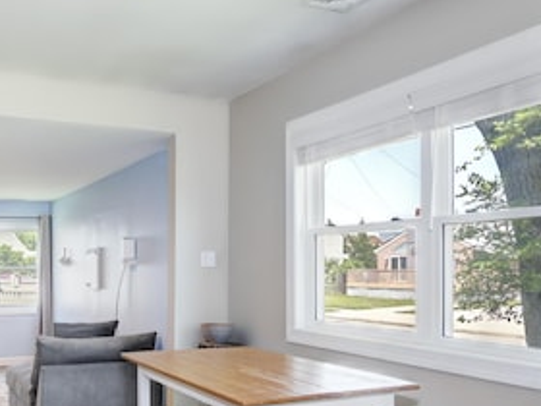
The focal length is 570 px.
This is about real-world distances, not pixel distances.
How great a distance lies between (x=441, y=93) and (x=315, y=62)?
3.34 feet

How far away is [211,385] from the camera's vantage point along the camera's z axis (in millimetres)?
2065

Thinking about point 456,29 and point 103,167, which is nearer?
point 456,29

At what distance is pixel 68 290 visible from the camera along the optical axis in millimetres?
7298

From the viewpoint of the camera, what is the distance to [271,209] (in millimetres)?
4109

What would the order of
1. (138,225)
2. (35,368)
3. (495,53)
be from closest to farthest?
(495,53) < (35,368) < (138,225)

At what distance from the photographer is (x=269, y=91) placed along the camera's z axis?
420 centimetres

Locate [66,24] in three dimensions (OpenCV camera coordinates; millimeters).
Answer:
(-1097, -950, 3008)

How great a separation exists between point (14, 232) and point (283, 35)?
238 inches

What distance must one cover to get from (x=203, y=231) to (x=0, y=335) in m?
4.74

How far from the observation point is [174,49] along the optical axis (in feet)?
11.5

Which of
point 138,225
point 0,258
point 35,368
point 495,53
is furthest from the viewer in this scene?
point 0,258

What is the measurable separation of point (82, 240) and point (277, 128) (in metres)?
3.83

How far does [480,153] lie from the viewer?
291 cm

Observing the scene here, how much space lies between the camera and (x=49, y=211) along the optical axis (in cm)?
811

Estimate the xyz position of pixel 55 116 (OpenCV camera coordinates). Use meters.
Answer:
(-1.50, -0.60, 3.82)

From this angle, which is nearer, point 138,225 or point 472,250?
point 472,250

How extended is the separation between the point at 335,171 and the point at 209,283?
1341 mm

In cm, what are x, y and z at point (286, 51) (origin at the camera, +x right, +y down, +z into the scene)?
(6, -90, 369)

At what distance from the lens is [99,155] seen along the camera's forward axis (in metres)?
5.15

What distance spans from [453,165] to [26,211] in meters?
6.66

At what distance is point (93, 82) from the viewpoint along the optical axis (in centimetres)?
395

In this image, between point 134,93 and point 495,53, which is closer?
point 495,53
